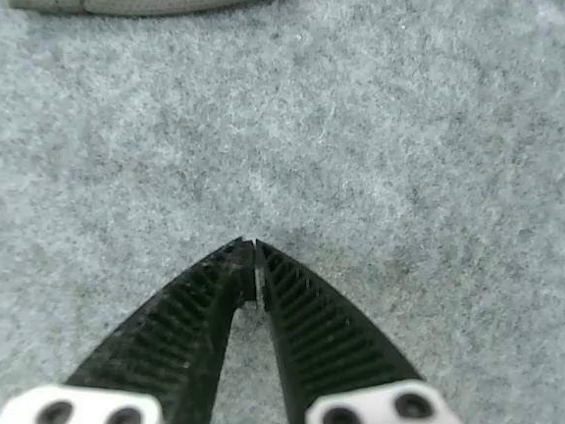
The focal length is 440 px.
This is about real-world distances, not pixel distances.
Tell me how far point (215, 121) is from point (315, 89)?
0.104ft

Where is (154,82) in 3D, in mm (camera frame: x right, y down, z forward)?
(-37, -37, 127)

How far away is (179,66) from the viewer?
128mm

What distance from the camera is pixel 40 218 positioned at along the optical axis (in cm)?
12.4

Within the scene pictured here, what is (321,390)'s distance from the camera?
8.2 cm

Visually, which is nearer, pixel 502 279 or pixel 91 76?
pixel 91 76

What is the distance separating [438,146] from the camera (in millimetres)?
142

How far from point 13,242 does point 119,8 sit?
0.235 ft

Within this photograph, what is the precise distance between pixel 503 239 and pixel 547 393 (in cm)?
5.5

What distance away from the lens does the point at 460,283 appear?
14.6 cm

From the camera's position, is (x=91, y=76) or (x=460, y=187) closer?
(x=91, y=76)

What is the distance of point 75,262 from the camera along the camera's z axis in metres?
0.126

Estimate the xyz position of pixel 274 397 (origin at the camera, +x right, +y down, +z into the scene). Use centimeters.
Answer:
(-0.3, 5.7, 13.8)

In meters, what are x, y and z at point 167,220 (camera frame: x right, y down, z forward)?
(-0.034, 0.002, 0.130)

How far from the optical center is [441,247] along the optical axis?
14.4 cm

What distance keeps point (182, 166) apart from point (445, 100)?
0.084 metres

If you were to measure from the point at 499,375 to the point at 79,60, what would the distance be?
16.3cm

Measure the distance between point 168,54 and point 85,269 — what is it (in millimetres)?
66

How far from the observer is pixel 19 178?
12.2cm

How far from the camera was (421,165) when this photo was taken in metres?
0.141
